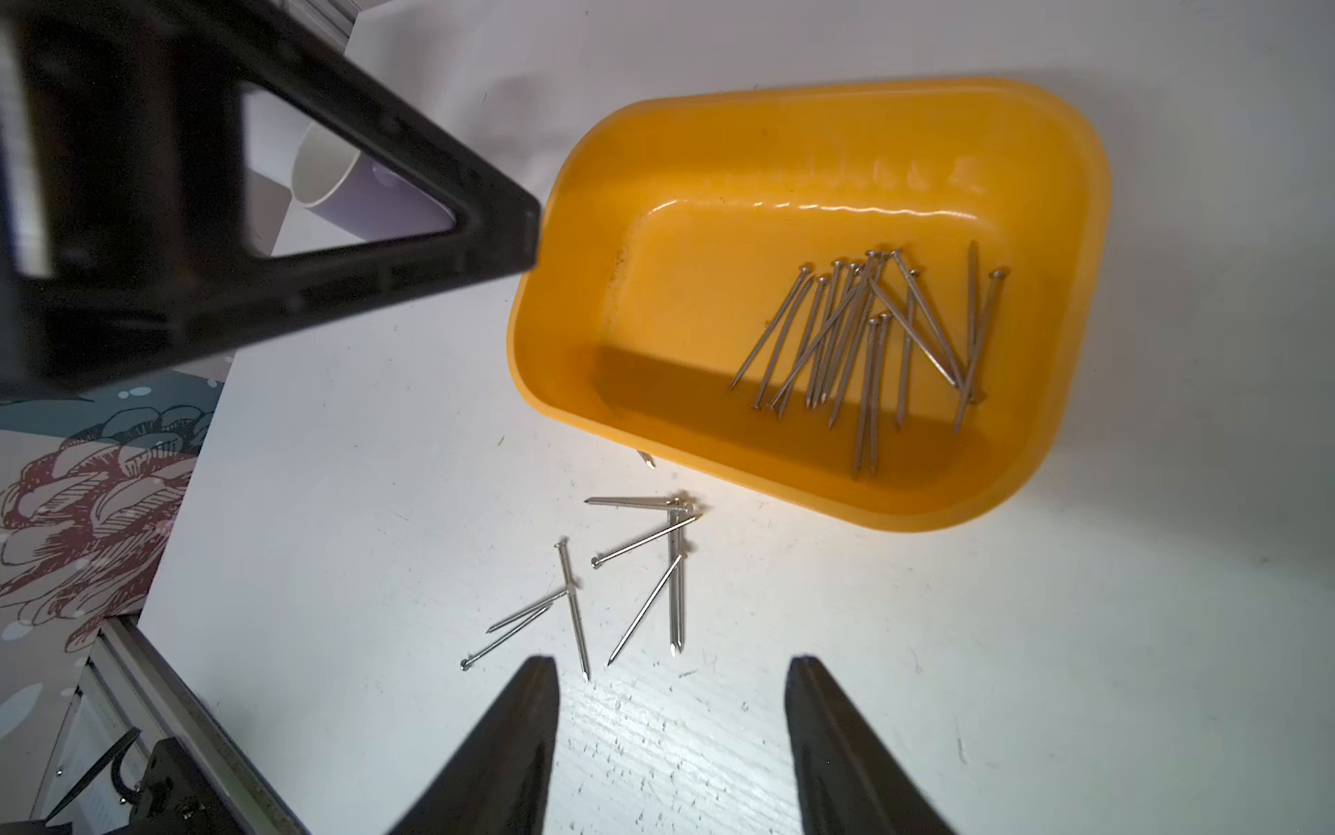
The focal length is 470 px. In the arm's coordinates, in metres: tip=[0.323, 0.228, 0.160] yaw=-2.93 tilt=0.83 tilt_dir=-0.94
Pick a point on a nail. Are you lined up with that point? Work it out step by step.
Nail: pixel (804, 271)
Going straight down, the gripper lands at: (798, 610)
Error right in the picture ≈ 0.016 m
Error up in the picture ≈ 0.161 m
Picture right, in the arm's axes = (cos(yaw), sin(yaw)) = (cos(-2.93), sin(-2.93)) = (-0.978, -0.210)
Picture up, in the arm's axes = (-sin(yaw), cos(yaw)) = (0.210, -0.978)
Move = error right × picture right + error up × picture up = 0.016 × (-0.978, -0.210) + 0.161 × (0.210, -0.978) = (0.018, -0.161) m
Target = tip + move = (0.323, 0.228) + (0.018, -0.161) = (0.341, 0.067) m
Length of the move = √(0.018² + (-0.161)²) = 0.162 m
Lined up (within 0.02 m)? 0.162 ≥ 0.02, so no
